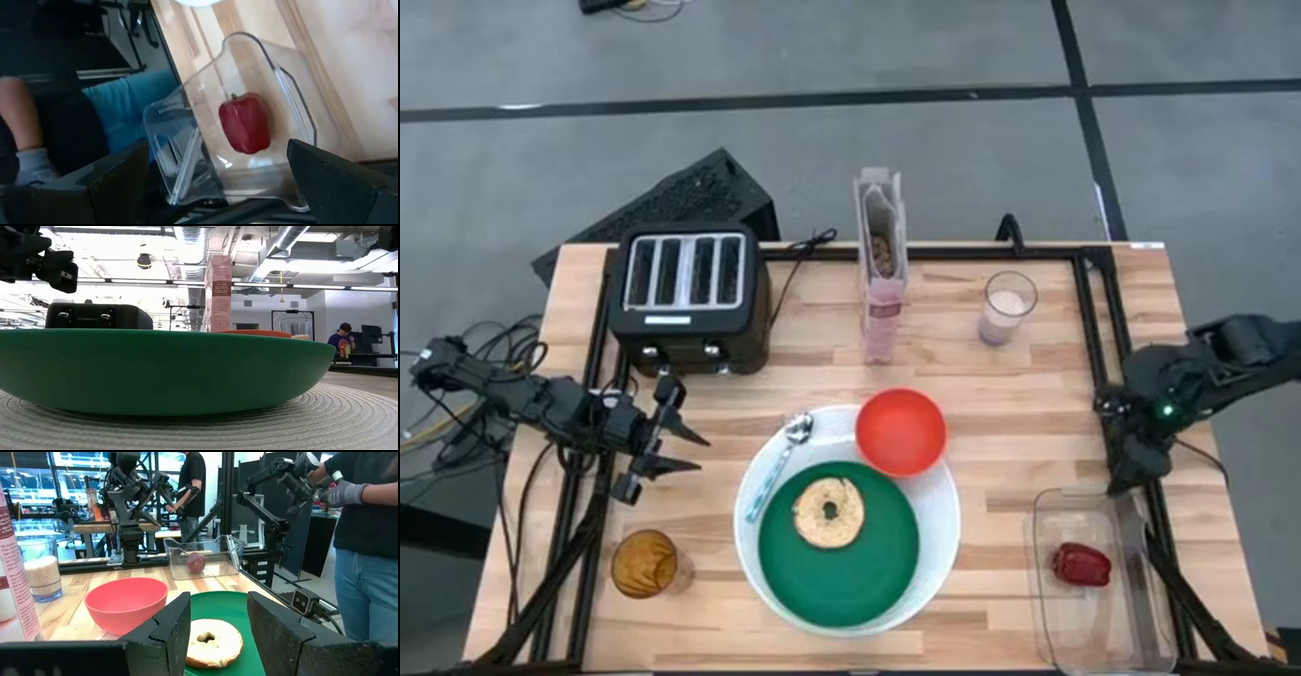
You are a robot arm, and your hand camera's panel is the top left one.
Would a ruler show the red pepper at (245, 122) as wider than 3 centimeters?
Yes.

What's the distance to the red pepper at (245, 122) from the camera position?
I'd say 0.255 meters.

